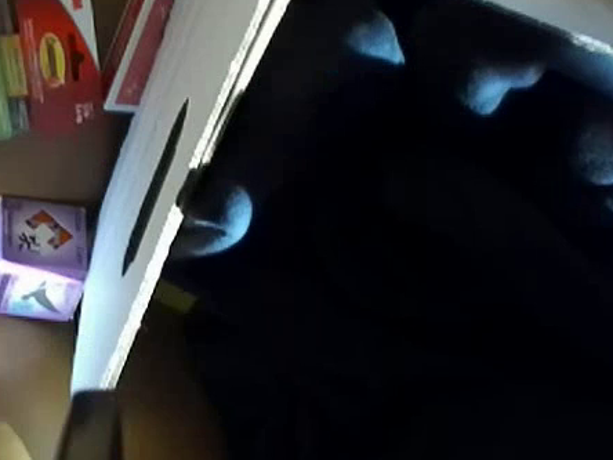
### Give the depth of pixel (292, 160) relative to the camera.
The estimated depth of pixel (292, 160) from the camera is 45.2 centimetres.

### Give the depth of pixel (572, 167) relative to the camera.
The estimated depth of pixel (572, 167) from the camera is 47.4 centimetres.

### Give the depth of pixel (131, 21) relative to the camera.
The estimated depth of pixel (131, 21) from the camera is 65.7 centimetres.

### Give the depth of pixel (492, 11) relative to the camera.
The estimated depth of pixel (492, 11) from the camera is 45.9 centimetres.

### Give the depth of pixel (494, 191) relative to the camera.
The estimated depth of pixel (494, 191) from the camera is 47.9 centimetres.

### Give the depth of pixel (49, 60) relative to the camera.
The estimated depth of pixel (49, 60) from the camera is 64.3 centimetres.

